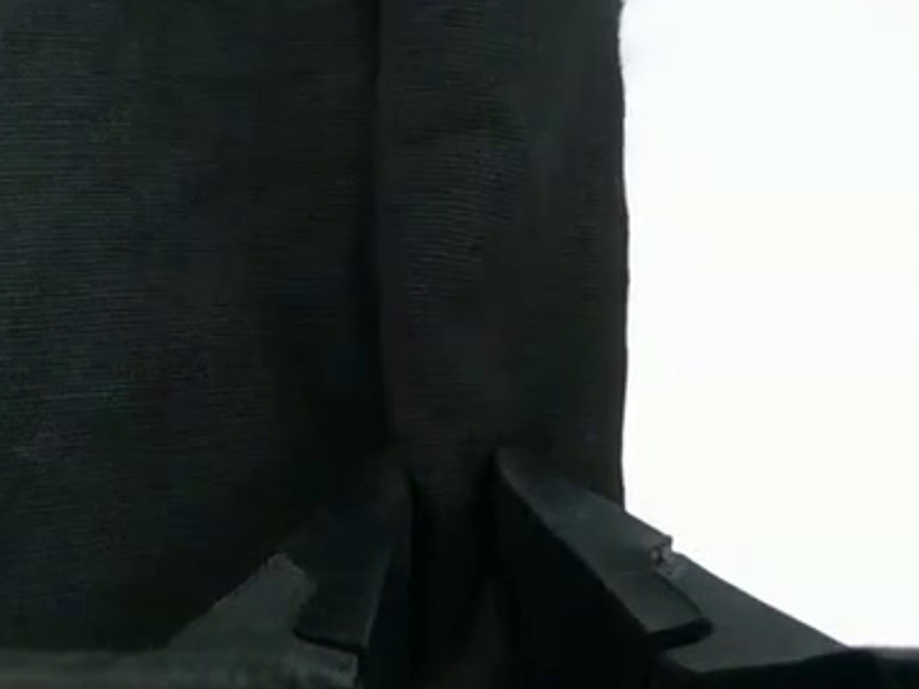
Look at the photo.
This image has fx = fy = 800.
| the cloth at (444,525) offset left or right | 0.001 m left |
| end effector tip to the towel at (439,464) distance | 0.011 m |
